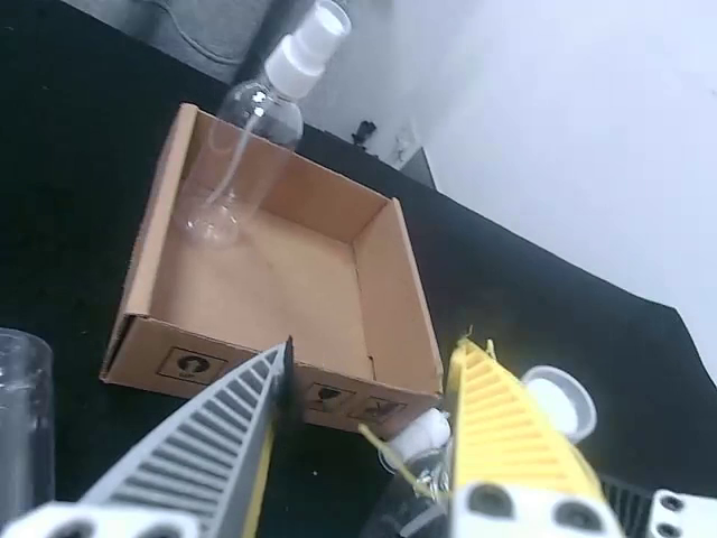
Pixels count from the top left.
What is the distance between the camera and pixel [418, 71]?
around 142.7 centimeters
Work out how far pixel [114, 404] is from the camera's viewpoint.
around 21.5 centimeters
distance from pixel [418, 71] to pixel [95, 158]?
around 127.8 centimeters
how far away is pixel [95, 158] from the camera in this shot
around 29.4 centimeters
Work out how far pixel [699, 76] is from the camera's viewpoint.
around 75.2 centimeters
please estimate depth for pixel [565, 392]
around 41.0 centimeters
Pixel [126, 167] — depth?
around 30.3 centimeters
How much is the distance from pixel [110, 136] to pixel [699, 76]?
around 82.5 centimeters
